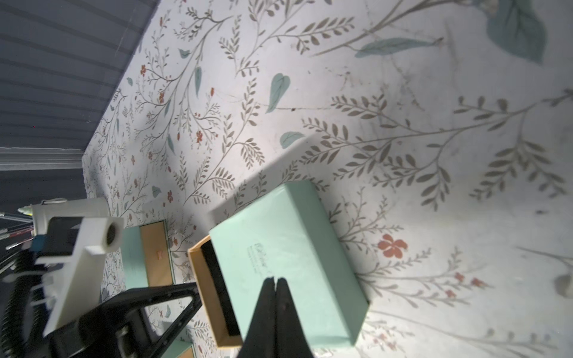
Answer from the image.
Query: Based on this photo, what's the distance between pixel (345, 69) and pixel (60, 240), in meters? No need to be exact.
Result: 0.25 m.
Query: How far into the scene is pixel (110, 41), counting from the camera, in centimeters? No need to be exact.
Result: 35 cm.
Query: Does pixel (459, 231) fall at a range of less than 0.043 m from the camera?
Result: No.
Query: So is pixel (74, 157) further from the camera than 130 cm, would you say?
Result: No.
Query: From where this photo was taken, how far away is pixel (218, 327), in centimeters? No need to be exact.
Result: 18 cm.
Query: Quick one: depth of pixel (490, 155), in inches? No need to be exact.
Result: 4 in.
